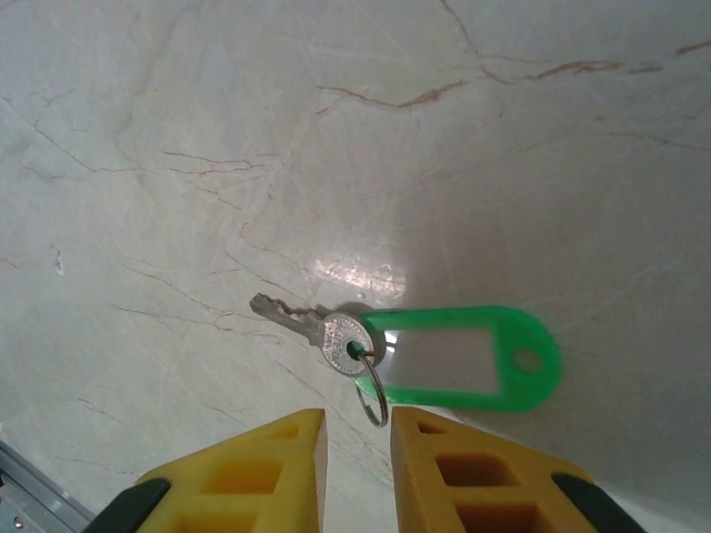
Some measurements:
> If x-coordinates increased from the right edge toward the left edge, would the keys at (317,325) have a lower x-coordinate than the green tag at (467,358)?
no
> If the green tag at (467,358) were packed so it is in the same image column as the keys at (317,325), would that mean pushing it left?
yes
